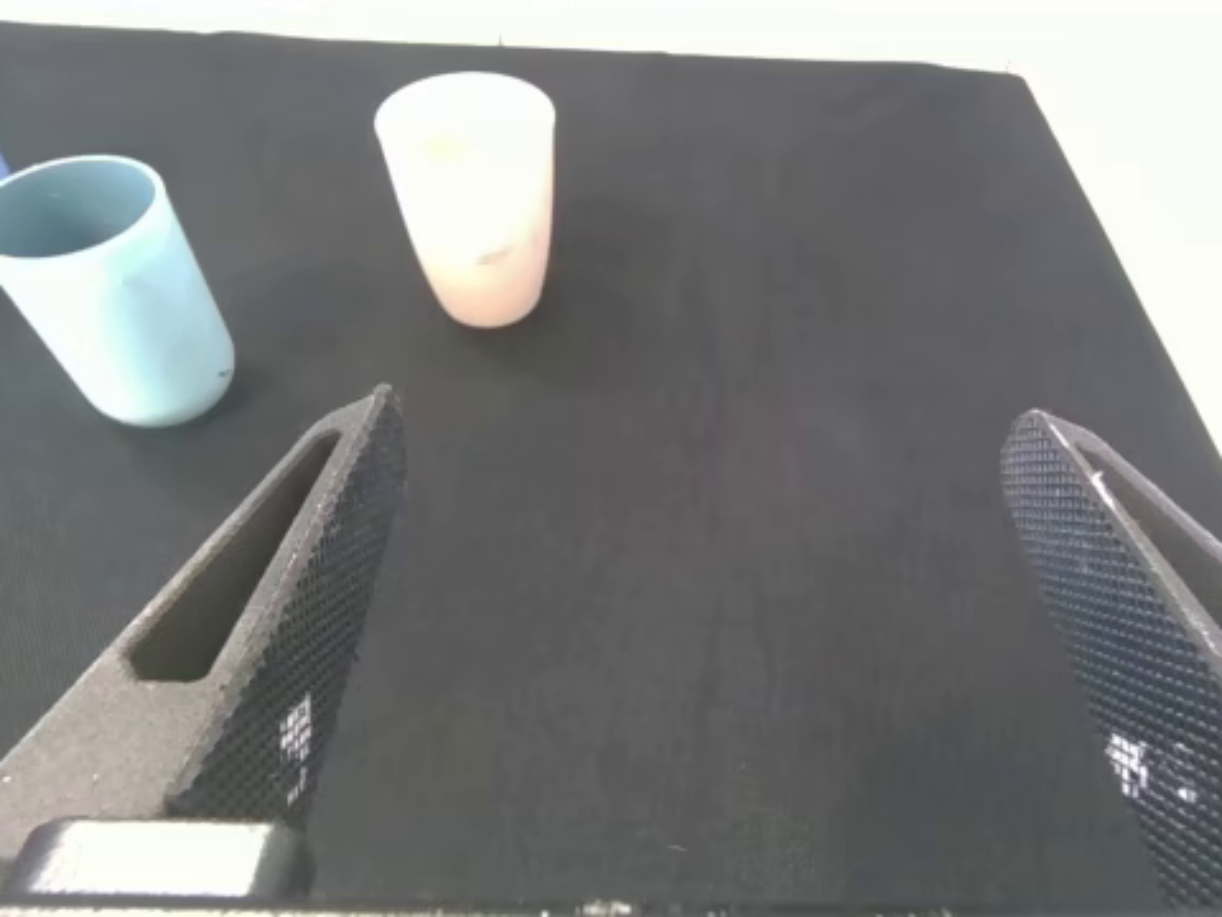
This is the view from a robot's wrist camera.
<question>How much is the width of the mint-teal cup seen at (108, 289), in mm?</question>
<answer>71 mm</answer>
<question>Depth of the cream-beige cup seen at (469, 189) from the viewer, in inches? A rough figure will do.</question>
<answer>14 in</answer>
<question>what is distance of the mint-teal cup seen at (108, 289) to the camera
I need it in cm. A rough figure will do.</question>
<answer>32 cm</answer>
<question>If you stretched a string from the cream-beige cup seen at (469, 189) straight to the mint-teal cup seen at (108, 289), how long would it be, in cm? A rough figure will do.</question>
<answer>15 cm</answer>
